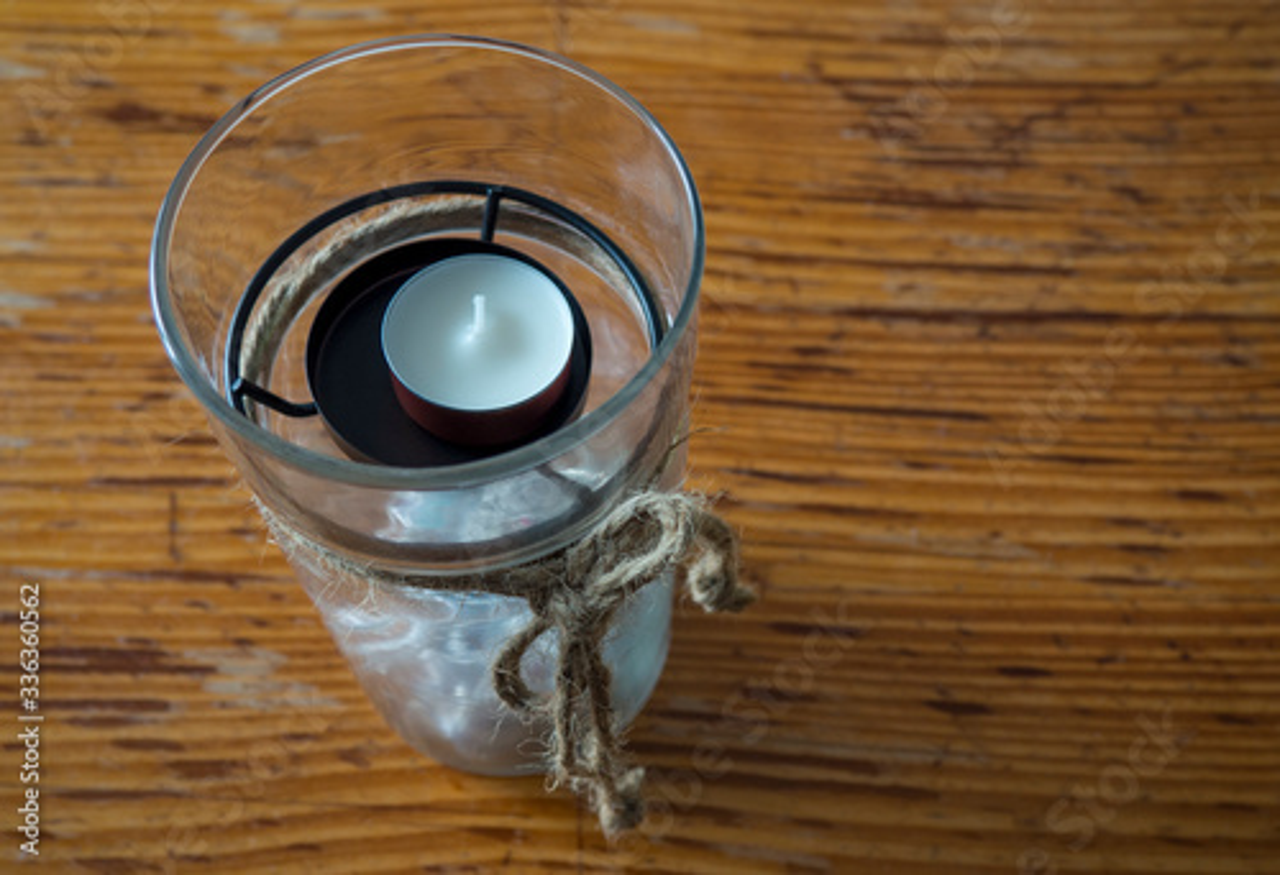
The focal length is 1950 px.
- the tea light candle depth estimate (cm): 39
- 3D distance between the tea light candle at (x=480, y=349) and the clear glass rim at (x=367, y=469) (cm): 6
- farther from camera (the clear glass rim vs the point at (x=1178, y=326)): point at (x=1178, y=326)
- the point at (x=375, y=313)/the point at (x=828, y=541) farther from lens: point at (x=828, y=541)
